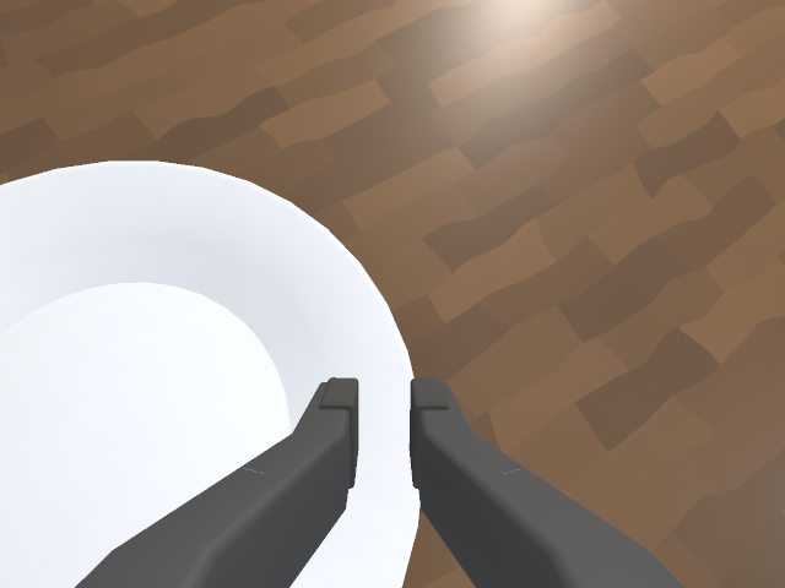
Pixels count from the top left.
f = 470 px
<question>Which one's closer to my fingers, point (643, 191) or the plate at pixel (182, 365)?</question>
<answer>The plate at pixel (182, 365)</answer>
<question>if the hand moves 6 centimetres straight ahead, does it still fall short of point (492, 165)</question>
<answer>Yes</answer>
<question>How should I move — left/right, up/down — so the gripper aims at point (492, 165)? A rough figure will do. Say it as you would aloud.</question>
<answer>Right: six centimetres / up: eight centimetres</answer>
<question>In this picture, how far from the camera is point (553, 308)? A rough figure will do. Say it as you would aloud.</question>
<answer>Twenty-three centimetres</answer>
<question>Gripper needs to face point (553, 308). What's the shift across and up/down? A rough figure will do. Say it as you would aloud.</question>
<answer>Right: eight centimetres / up: one centimetre</answer>
